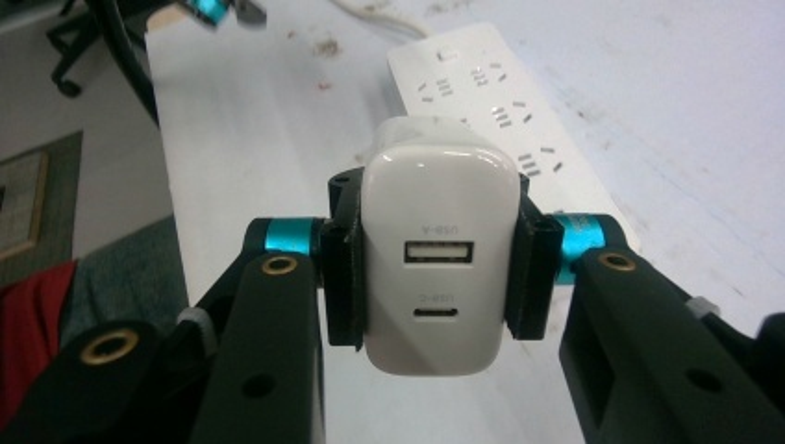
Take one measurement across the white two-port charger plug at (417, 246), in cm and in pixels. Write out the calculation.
Physical size ≈ 3.3 cm
Edge pixels: (365, 246), (510, 246)
Size in the image = 510 - 365 = 145 px
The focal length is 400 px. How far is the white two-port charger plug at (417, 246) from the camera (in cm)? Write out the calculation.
Depth = focal length · physical size / size in the image = 400 · 3.3 / 145 = 9.1 cm
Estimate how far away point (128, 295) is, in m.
0.365
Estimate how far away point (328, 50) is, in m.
0.374
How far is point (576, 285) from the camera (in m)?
0.079
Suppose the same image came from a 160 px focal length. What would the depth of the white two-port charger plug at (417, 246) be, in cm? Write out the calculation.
Depth = focal length · physical size / size in the image = 160 · 3.3 / 145 = 3.6 cm
